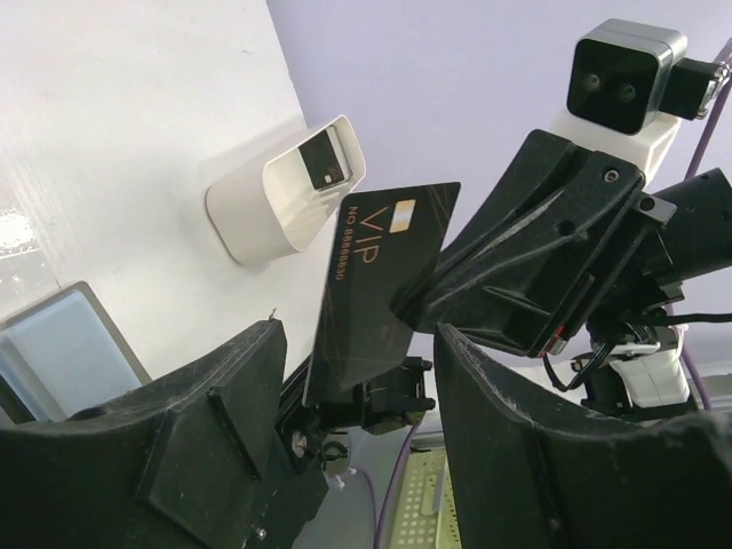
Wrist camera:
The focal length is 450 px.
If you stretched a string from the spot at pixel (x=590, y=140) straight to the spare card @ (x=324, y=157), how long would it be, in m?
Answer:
0.522 meters
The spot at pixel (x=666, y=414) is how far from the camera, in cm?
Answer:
43.0 centimeters
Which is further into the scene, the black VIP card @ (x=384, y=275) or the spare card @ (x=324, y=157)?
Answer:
the spare card
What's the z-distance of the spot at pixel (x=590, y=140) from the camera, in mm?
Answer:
218 millimeters
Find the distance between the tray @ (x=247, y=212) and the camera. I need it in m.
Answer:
0.447 meters
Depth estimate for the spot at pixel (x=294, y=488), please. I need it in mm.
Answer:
496 millimeters
